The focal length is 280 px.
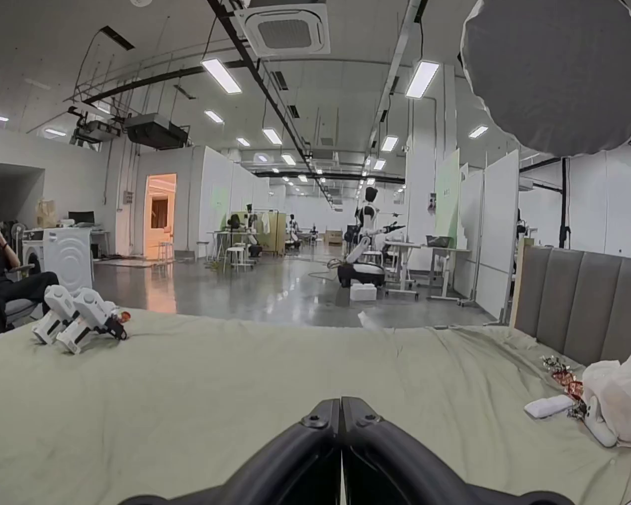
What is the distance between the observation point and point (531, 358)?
635mm

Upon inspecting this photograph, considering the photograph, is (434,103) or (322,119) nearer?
(434,103)

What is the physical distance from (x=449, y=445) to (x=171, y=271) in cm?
564.6

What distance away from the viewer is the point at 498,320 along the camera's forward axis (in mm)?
2311

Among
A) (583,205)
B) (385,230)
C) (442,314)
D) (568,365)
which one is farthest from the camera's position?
(583,205)

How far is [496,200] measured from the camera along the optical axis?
2.619 metres

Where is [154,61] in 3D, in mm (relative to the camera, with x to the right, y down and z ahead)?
(-3502, -4068, 4563)

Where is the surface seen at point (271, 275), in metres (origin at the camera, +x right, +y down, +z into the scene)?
(-0.784, 0.400, 5.009)

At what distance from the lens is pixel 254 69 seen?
164.27 inches

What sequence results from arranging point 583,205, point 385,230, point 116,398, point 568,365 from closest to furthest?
point 116,398 → point 568,365 → point 385,230 → point 583,205

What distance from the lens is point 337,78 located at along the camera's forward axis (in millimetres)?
6095

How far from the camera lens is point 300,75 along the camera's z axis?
6119mm

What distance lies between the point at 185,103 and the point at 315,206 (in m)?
4.465

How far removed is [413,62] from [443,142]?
194.4cm

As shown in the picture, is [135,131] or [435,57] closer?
[435,57]

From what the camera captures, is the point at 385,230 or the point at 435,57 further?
the point at 435,57

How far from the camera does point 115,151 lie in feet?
19.930

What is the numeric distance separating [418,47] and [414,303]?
16.079 ft

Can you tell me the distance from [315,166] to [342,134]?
1261 millimetres

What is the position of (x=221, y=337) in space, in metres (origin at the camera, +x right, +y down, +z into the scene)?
(-0.314, 0.269, 0.868)

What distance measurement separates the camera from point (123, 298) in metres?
3.202

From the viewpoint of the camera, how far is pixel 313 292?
3.874 metres

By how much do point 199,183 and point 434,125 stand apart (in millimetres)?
5678
